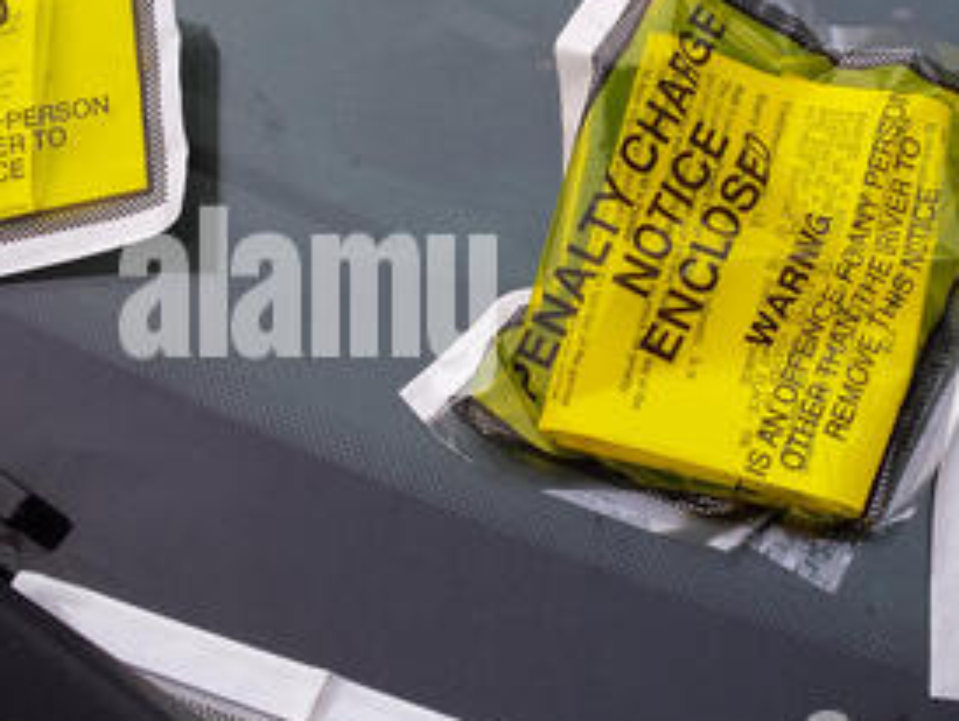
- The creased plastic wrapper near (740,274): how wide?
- Looks like 14.0 centimetres.
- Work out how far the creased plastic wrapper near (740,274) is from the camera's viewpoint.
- I'd estimate 62.0 centimetres.
